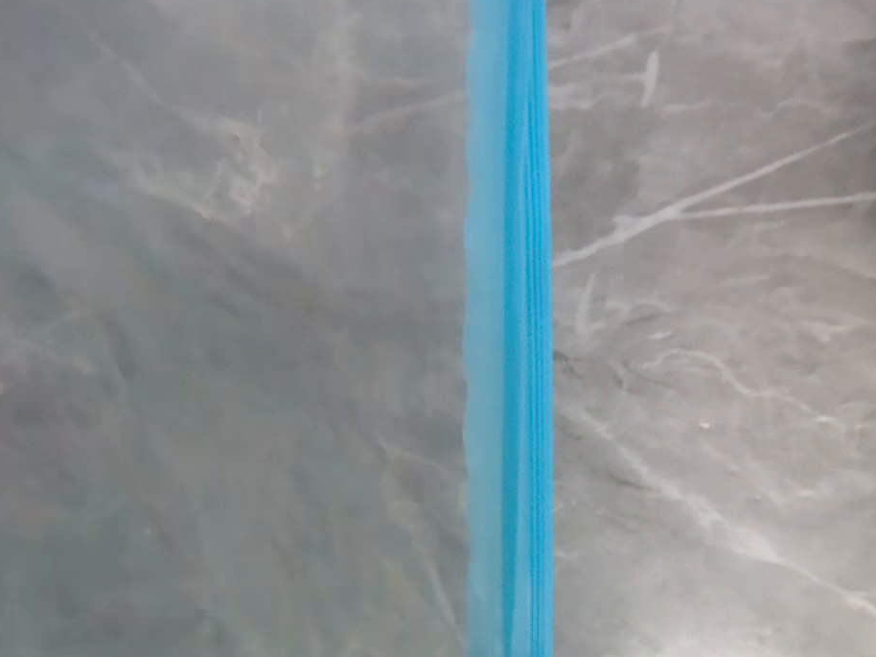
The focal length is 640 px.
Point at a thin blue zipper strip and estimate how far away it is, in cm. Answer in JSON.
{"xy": [505, 222], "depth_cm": 13.8}
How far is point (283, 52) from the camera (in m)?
0.140
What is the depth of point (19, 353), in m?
0.138
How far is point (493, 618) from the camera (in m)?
0.136
